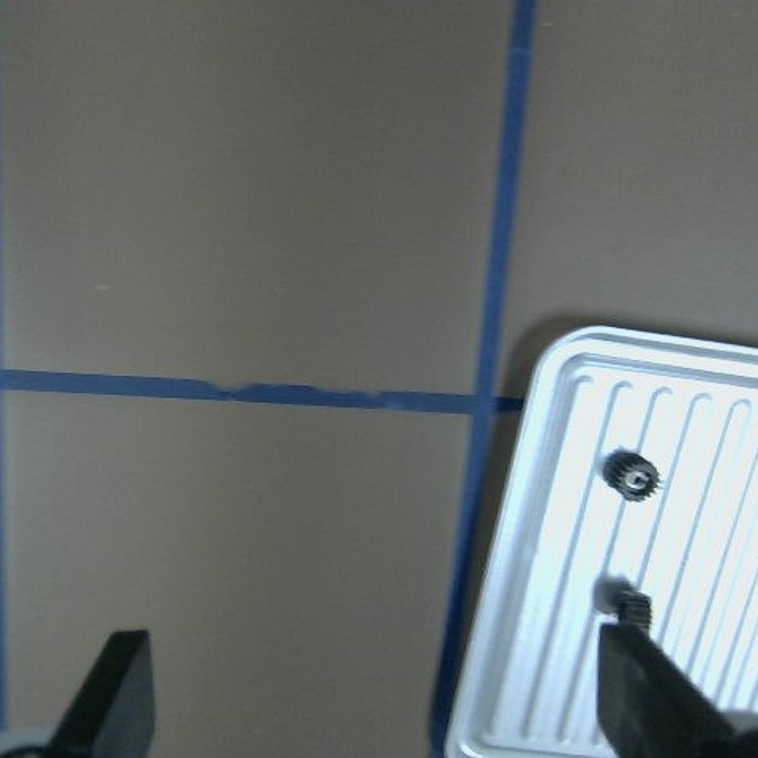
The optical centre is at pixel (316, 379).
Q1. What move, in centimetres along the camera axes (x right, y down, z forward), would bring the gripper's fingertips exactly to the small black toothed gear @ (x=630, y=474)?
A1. 14.0, -1.2, 19.4

